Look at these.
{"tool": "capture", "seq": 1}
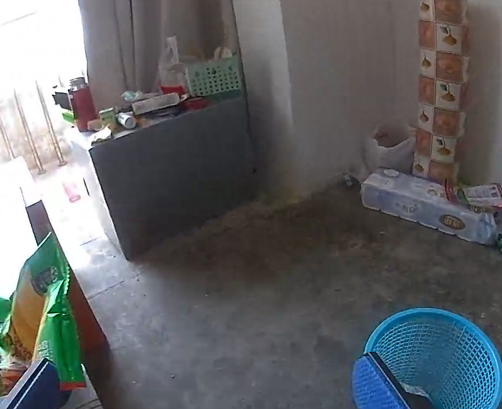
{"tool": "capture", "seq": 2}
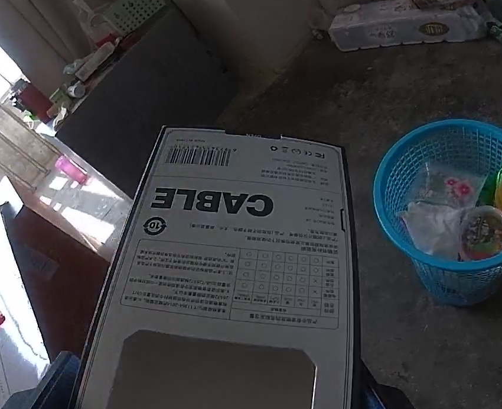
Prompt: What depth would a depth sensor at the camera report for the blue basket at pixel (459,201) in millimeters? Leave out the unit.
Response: 463

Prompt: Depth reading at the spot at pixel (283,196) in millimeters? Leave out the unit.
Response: 129

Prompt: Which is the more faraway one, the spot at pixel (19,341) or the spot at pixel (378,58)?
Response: spot at pixel (378,58)

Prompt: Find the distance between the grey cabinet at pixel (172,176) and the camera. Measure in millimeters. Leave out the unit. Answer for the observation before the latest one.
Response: 1159

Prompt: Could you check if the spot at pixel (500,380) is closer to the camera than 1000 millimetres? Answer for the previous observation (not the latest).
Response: Yep.

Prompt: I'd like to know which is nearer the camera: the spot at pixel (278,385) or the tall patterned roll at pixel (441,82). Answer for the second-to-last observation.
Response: spot at pixel (278,385)

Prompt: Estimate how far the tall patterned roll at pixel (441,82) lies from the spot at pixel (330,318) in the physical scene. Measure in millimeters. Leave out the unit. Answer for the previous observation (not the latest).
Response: 859

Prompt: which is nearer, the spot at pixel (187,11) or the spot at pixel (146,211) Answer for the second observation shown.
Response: spot at pixel (146,211)

